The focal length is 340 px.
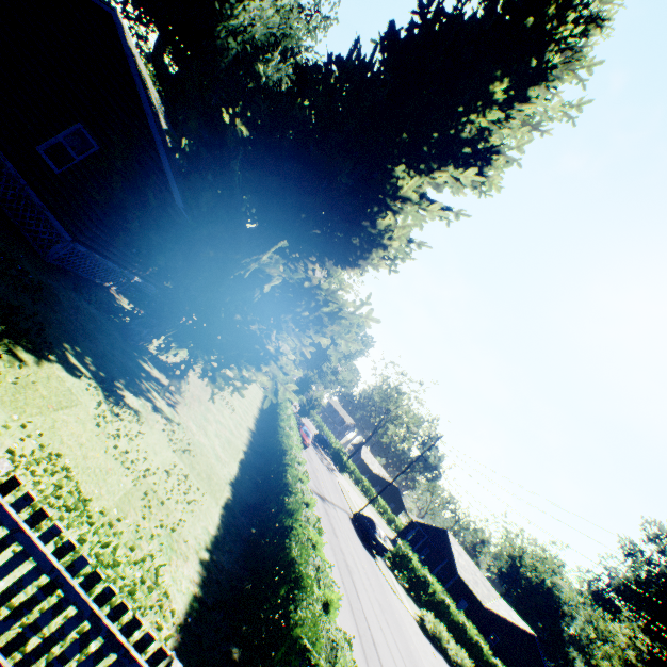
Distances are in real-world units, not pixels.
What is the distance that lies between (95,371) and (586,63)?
937 inches

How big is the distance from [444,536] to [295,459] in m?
35.3

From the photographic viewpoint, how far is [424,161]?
39.8 ft

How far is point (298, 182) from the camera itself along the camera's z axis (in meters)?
12.0

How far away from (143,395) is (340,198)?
9.23 metres

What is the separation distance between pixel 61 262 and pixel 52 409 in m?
8.10

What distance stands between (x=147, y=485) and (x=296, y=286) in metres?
7.31

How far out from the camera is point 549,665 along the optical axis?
196 ft

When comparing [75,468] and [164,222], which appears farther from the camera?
[164,222]

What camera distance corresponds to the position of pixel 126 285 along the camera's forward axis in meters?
15.7

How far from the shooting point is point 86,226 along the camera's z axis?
11.0 m

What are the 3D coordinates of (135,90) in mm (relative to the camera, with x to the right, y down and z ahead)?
(-6689, -8222, 11533)

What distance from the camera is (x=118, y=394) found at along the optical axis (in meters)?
8.92

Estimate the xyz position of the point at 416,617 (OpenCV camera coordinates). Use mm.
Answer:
(5746, 19831, 23703)

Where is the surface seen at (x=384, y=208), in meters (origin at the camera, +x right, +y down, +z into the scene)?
(1.72, -4.28, 11.71)

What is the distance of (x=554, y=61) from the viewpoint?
13470 mm

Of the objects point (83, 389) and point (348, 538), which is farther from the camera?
point (348, 538)

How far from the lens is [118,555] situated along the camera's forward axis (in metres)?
5.26

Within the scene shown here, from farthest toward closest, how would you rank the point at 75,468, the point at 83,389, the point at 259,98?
the point at 259,98 > the point at 83,389 > the point at 75,468

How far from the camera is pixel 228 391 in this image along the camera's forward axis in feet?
70.9

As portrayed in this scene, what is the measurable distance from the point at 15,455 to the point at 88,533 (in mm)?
1564

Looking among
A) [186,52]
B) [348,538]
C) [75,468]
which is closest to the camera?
[75,468]

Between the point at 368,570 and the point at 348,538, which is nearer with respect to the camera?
the point at 368,570
